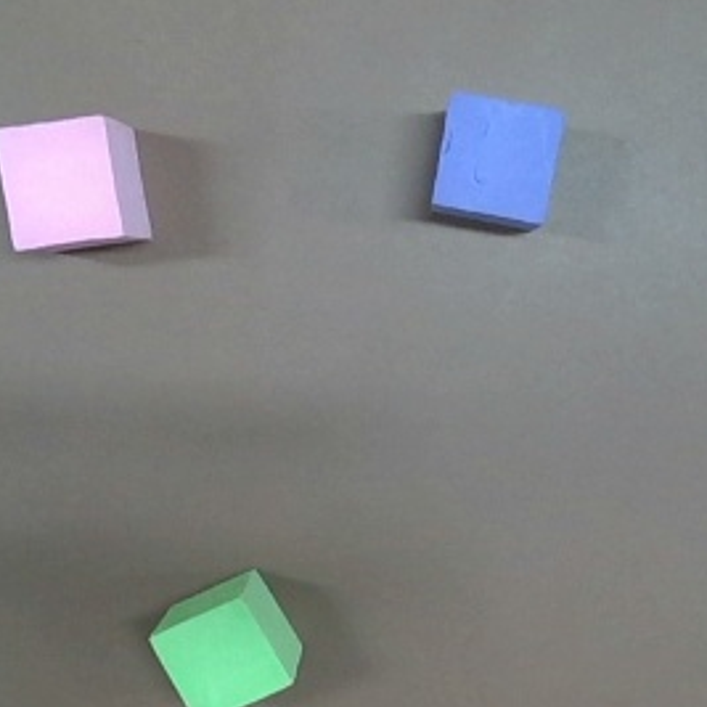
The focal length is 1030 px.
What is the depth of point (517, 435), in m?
0.608
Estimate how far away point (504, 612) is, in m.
0.626
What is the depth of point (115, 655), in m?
0.636
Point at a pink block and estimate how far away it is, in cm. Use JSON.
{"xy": [70, 170], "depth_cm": 52.1}
